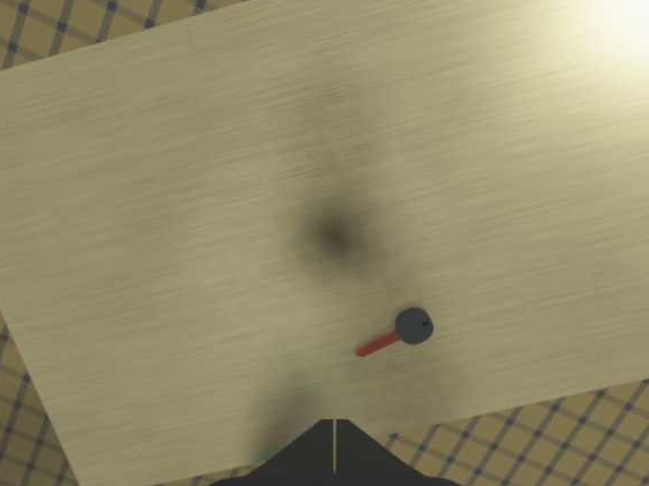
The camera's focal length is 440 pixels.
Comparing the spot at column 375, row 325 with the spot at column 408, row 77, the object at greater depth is the spot at column 375, row 325.
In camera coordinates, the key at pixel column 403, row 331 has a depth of 25 cm.
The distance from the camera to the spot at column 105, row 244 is 25 cm.
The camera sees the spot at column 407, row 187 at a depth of 24 cm.
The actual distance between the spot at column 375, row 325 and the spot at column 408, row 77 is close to 14 cm.
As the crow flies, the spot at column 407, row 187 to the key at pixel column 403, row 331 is 8 cm.
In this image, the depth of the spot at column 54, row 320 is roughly 26 cm.
